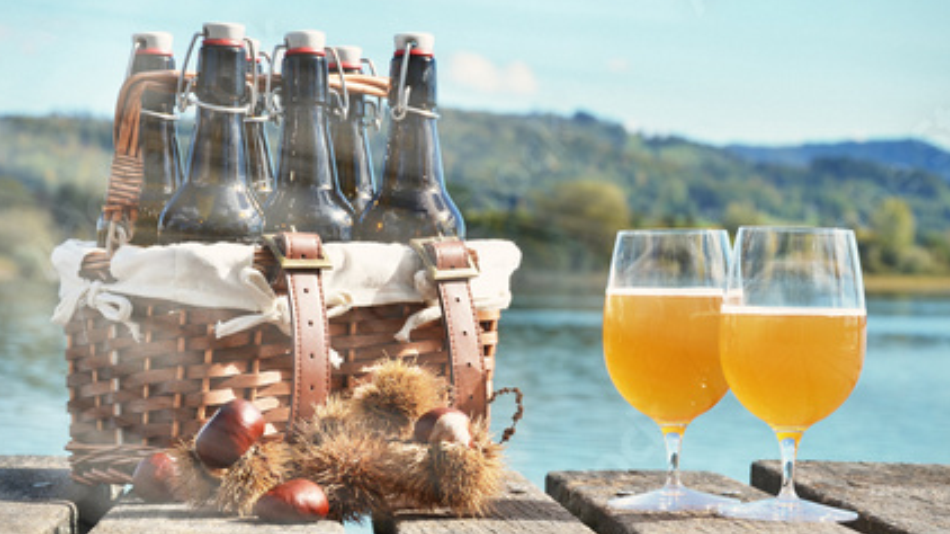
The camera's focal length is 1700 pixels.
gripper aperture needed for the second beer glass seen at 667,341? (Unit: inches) roughly 2.7 in
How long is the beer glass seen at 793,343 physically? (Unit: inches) roughly 6.7 in
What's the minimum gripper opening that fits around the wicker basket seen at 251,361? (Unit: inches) roughly 10.4 in
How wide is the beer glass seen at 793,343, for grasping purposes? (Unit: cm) roughly 8.3 cm
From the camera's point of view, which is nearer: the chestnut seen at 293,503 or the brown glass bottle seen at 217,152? the chestnut
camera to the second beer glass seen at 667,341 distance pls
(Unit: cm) roughly 103.5 cm
